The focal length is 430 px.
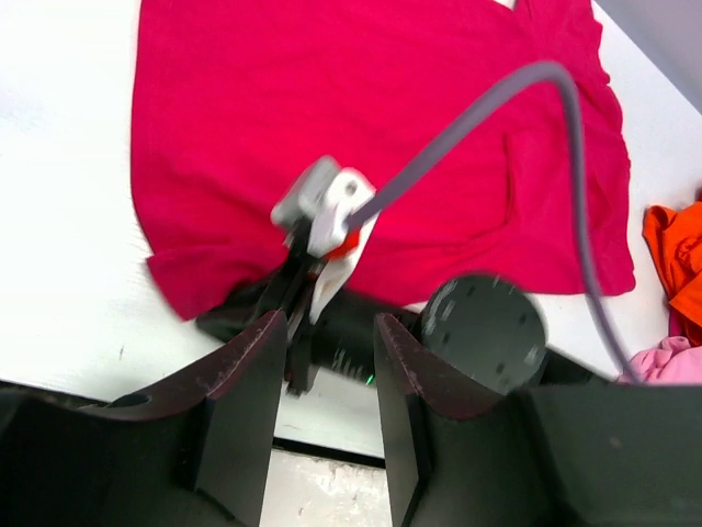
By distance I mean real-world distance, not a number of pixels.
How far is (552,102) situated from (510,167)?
5.23 inches

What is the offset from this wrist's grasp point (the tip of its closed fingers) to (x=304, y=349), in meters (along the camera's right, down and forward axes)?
(-0.018, 0.028, 0.094)

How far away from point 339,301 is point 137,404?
7.49 inches

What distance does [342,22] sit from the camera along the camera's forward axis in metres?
0.41

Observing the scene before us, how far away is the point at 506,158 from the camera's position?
0.51m

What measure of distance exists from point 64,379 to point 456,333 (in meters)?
0.27

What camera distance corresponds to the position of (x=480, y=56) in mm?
500

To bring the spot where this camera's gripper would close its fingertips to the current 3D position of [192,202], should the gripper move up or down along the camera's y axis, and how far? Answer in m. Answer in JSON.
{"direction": "up", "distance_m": 0.070}

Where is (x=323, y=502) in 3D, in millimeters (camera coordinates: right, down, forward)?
(-20, 201, 370)

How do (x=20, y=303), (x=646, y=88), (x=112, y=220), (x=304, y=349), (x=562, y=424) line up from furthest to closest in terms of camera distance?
1. (x=646, y=88)
2. (x=112, y=220)
3. (x=20, y=303)
4. (x=304, y=349)
5. (x=562, y=424)

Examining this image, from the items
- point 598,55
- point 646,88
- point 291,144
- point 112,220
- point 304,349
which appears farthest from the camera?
point 646,88

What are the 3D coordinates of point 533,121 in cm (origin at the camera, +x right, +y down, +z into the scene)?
(23.8, -18.9, 54.0)

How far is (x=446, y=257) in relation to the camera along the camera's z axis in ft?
1.49

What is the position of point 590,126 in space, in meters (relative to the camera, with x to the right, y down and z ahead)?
(0.344, -0.202, 0.596)

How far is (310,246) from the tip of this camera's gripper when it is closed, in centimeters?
6.0

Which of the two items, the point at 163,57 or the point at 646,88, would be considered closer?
the point at 163,57

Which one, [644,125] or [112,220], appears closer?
[112,220]

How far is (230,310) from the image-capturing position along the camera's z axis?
0.970 ft

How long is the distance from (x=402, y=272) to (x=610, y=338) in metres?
0.35

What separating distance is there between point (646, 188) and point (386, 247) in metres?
0.51

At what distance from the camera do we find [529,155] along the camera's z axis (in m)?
0.53

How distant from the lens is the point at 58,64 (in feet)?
0.97

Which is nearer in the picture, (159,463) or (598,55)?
(159,463)

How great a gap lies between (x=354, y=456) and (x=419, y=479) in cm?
35.0

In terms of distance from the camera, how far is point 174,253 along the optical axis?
1.044 ft

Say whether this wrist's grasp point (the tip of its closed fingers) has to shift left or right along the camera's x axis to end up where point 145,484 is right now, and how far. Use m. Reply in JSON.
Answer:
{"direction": "left", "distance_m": 0.019}

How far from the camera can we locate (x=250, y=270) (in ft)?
1.12
